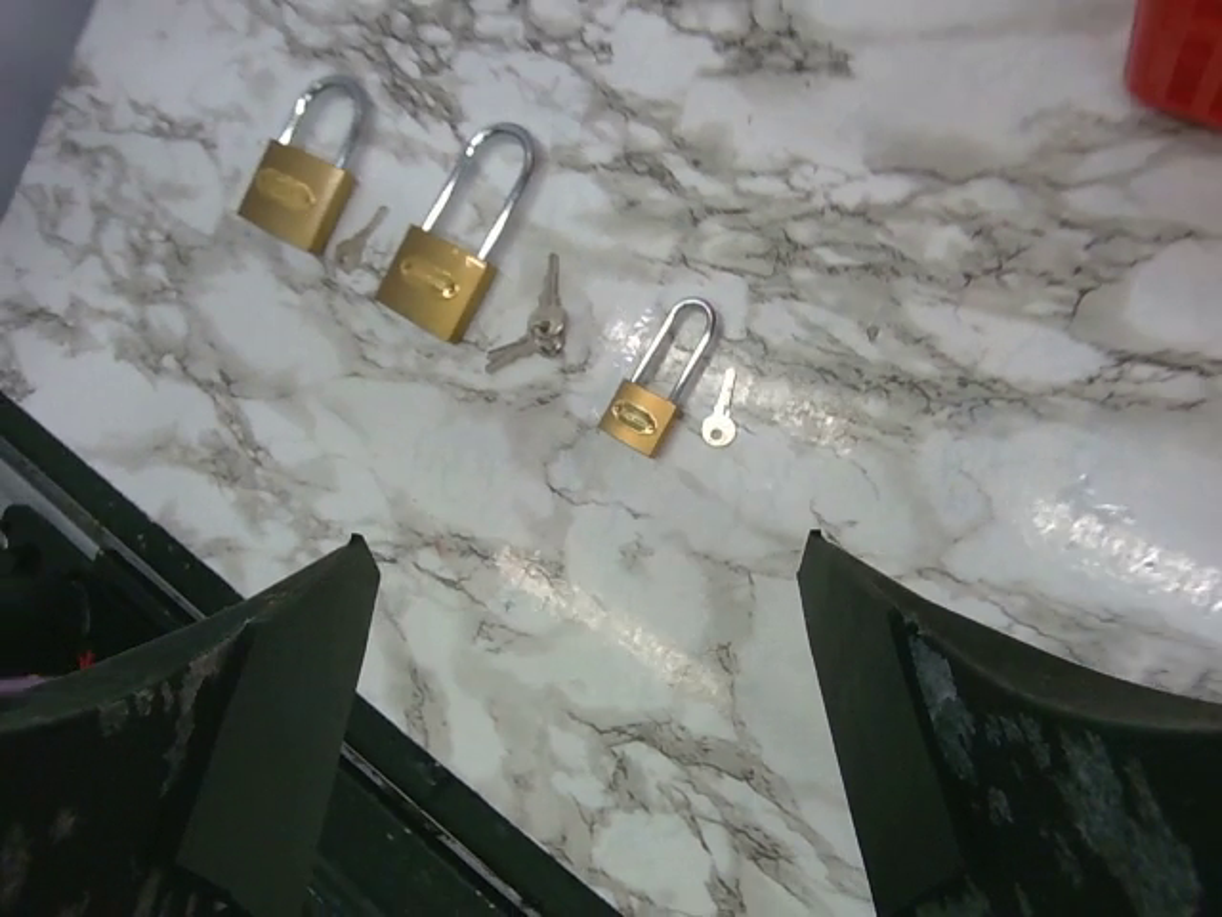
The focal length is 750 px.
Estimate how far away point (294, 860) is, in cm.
11.1
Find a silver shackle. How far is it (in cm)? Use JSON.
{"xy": [346, 85], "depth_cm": 43.9}
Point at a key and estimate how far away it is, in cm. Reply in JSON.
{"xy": [718, 428], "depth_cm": 33.5}
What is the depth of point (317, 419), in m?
0.423
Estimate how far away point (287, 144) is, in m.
0.452
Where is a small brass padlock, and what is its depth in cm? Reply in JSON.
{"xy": [638, 415], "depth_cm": 33.8}
